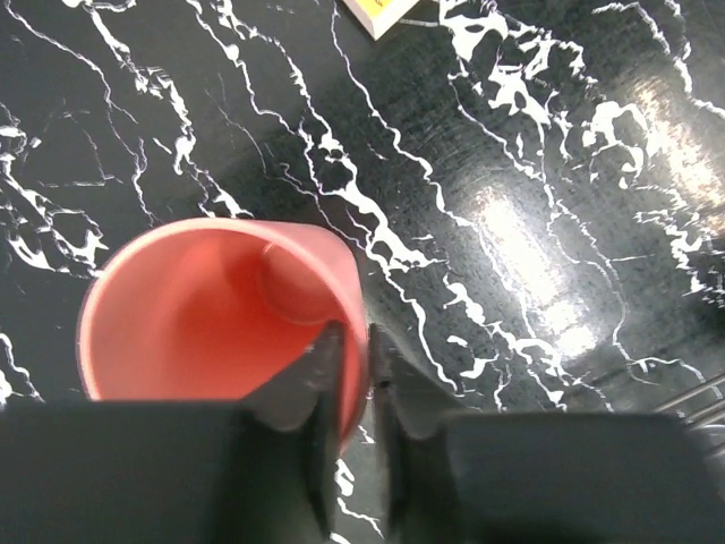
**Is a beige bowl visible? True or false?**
False

**Is the tabletop near [544, 136] in excess of 4 inches from the lens? True or false? Not visible? Then just say absent.**
True

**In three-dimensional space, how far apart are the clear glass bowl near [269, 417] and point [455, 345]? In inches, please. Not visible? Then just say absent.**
absent

**Any cup in view? True or false?**
True

